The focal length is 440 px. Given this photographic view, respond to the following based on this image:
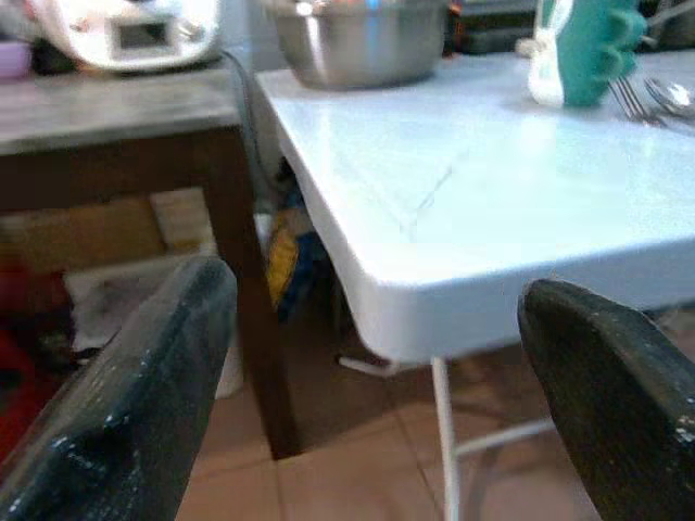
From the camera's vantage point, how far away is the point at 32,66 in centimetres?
90.6

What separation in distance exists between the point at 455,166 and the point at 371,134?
116 mm

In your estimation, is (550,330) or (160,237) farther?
(160,237)

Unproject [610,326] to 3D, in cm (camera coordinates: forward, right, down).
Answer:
(7.3, 4.3, 1.1)

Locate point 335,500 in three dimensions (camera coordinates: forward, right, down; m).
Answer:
(0.847, -0.028, 0.464)

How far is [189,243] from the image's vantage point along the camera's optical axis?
3.684 ft

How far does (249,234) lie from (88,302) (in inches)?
22.24

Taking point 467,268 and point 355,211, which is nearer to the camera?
point 467,268

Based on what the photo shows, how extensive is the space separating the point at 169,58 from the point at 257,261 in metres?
0.436

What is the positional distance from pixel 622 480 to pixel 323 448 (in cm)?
95.2

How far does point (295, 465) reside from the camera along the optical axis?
2.994 ft

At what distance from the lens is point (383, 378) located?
1090mm

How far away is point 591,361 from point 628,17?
41.0 centimetres

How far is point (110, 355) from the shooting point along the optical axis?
0.064 m

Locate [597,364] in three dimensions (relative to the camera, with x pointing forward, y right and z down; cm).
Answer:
(7.3, 4.1, 1.7)

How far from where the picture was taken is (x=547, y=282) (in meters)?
0.096

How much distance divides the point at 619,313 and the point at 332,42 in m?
0.558

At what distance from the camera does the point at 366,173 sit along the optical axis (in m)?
0.322

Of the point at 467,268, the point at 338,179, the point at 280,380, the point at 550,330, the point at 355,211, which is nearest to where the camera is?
the point at 550,330

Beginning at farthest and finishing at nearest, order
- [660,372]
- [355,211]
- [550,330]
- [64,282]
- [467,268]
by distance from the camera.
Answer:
[64,282] > [355,211] > [467,268] > [550,330] > [660,372]

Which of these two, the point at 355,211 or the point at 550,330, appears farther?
the point at 355,211

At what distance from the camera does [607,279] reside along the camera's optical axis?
0.741 ft

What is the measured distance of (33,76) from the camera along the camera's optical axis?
90.1 cm
